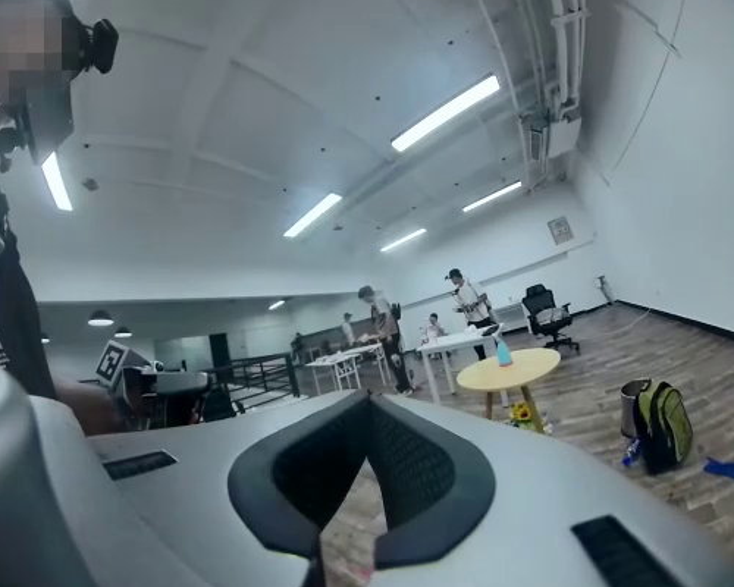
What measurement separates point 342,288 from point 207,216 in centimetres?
381.6

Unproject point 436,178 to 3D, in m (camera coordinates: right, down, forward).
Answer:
(1.439, -2.353, 4.084)

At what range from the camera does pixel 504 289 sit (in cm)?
526.5

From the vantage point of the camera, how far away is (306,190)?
383.2 centimetres

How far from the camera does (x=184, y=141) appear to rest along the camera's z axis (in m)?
2.12

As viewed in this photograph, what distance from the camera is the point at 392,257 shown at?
7394 millimetres

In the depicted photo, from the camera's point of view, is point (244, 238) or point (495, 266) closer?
point (244, 238)

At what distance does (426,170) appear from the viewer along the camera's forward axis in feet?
12.52

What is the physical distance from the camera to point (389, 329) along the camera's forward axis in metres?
3.48

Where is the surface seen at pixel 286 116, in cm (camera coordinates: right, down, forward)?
(-106.9, -231.9, 232.1)

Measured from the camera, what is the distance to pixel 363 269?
710.7cm

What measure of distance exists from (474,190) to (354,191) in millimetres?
2654

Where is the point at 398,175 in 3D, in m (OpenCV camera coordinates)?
(0.561, -2.088, 3.584)

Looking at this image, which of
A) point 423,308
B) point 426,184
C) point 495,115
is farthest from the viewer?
point 423,308

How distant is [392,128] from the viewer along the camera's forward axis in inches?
110.73

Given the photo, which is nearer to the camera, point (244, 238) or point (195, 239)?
point (195, 239)

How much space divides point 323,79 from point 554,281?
6.11 metres

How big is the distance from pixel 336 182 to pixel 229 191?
196.6 centimetres

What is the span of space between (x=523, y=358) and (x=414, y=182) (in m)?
3.94

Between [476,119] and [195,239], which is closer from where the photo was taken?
[476,119]

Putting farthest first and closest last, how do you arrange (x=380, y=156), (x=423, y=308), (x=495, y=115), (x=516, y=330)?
(x=423, y=308), (x=516, y=330), (x=380, y=156), (x=495, y=115)

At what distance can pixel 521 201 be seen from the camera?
475.1 centimetres

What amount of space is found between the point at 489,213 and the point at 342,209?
3977mm
